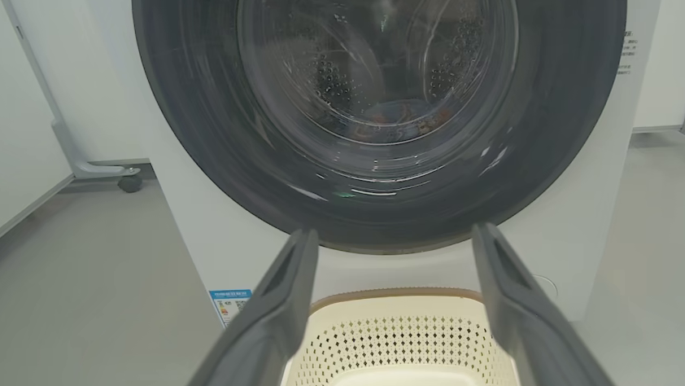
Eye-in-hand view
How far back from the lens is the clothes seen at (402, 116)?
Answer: 507 millimetres.
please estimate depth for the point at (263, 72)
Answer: 482 millimetres.
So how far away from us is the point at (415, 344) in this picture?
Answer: 595 millimetres.
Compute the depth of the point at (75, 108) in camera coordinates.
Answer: 1245 millimetres.
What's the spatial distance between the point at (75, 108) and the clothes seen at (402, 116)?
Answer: 1146 millimetres.
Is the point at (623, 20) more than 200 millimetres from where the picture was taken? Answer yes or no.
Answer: Yes.
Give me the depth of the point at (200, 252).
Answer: 611 millimetres.
